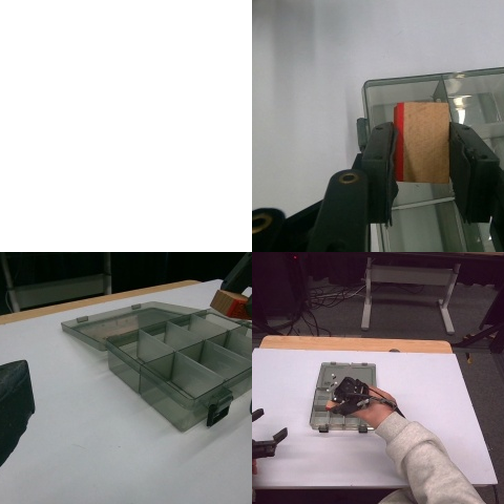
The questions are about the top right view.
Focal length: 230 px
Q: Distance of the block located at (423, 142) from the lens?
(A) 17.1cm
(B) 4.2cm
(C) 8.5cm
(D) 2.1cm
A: (C)
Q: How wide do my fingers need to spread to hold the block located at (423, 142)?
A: 2.0cm.
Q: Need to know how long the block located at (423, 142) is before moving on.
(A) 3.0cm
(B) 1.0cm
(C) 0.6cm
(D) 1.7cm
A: (A)
